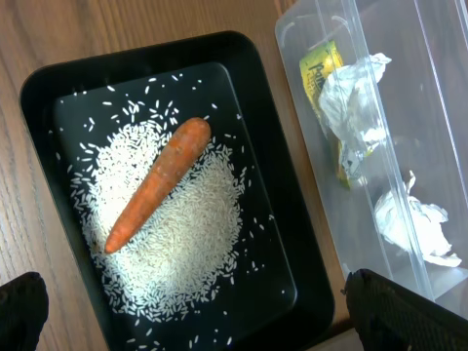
Is the black tray near [277, 301] higher or lower than the gripper's aim point in the wrist camera, and by what distance (mm)? A rough figure will do. Don't use digits. One hundred seventy millimetres down
In which direction and by how much should the end effector translate sideways to align with the carrot near [182, 151] (mm)? A rough figure will do. Don't use digits. Nine millimetres to the left
From the wrist camera, does the black tray near [277, 301] show up left or right of the gripper? Right
Tell me the distance between the camera and the black tray near [277, 301]. (Unit: mm) A rough figure will do. Don't use digits. Three hundred four millimetres
distance from camera to the carrot near [182, 151] (mm)? A rough figure will do. Don't use digits. Two hundred fifty millimetres
